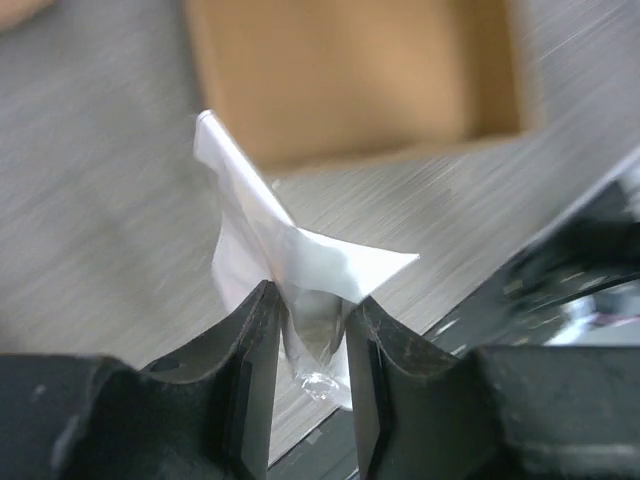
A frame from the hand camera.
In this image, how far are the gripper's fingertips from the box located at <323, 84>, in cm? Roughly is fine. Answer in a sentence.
From the end effector fingertips to the box located at <323, 84> it is 23 cm.
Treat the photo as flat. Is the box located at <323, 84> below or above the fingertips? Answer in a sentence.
The box located at <323, 84> appears above the fingertips in the photo.
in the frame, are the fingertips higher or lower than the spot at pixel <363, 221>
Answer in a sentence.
In the frame, the fingertips appear lower than the spot at pixel <363, 221>.
